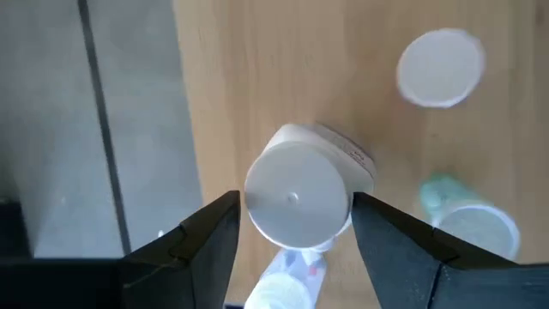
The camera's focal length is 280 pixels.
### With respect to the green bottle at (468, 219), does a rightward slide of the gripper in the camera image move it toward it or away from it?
toward it

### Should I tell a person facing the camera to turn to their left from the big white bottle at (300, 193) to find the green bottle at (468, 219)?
yes

